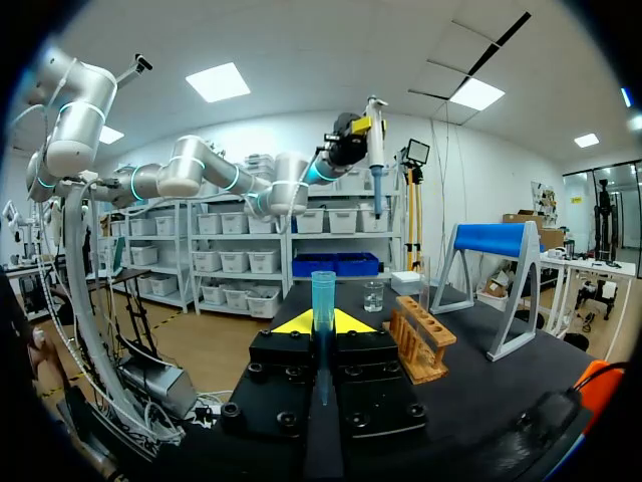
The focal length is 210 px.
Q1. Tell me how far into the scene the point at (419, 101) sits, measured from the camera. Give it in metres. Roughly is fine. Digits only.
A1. 2.17

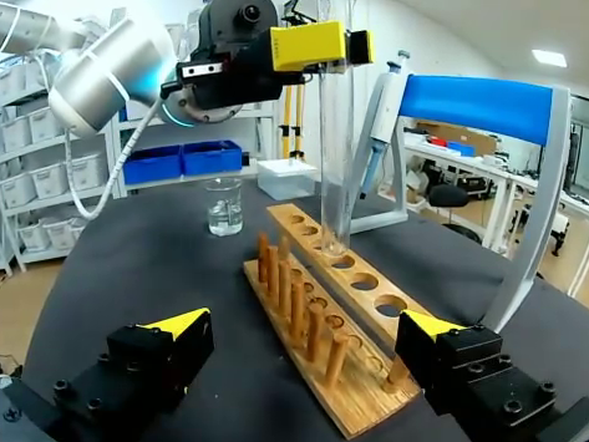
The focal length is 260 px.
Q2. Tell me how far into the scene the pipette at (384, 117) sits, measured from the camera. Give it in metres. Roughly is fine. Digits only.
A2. 0.32

